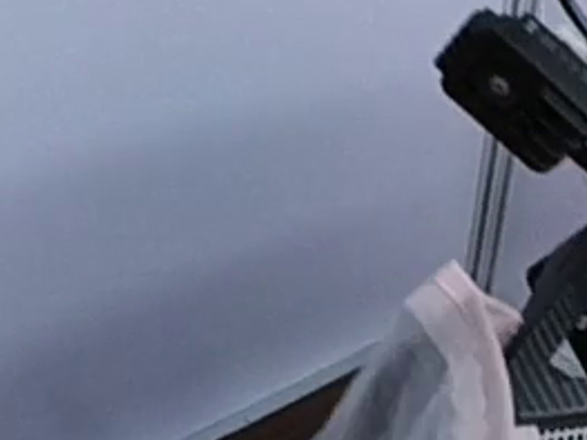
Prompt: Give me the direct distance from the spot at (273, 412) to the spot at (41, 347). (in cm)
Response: 26.7 centimetres

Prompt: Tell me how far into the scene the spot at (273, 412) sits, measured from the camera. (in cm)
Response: 76.5 centimetres

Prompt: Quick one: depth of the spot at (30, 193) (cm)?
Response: 55.7 centimetres

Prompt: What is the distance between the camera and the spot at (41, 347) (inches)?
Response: 23.9 inches

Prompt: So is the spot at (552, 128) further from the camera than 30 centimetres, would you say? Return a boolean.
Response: False

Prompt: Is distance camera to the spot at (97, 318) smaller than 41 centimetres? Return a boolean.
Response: False

